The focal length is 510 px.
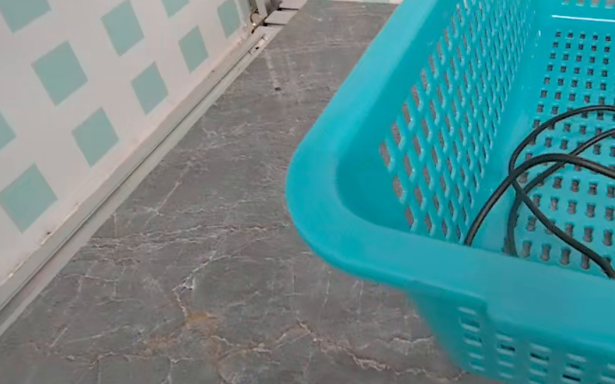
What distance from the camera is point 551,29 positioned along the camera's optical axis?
35.0 centimetres

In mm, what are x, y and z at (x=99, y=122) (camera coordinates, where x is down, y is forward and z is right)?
(-49, 414, -143)

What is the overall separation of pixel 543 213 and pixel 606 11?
195 mm

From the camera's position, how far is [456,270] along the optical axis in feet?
0.354

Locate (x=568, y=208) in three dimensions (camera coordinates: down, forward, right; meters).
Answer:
(0.008, 0.241, 0.133)

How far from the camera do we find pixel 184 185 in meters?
0.322

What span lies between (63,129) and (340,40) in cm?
20.0

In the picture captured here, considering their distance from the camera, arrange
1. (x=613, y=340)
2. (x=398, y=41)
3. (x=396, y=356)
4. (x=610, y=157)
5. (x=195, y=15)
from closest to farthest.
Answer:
(x=613, y=340) → (x=398, y=41) → (x=396, y=356) → (x=610, y=157) → (x=195, y=15)

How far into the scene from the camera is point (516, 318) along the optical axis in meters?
0.099

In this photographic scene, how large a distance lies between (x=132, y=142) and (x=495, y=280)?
0.383 metres

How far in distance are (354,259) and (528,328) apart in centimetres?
4.0

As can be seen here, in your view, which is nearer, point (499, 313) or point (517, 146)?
point (499, 313)

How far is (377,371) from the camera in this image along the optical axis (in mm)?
212

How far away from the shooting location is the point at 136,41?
430 mm

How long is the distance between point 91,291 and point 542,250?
21.8 cm

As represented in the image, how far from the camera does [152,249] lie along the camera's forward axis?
0.955ft

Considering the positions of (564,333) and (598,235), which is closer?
(564,333)

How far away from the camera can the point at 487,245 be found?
23.2cm

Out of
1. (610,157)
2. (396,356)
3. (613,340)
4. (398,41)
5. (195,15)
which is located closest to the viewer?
(613,340)

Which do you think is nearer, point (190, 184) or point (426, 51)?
point (426, 51)

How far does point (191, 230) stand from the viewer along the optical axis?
293 millimetres

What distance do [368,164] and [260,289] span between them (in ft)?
0.389

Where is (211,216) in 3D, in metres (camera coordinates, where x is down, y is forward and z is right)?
(0.011, 0.299, -0.048)
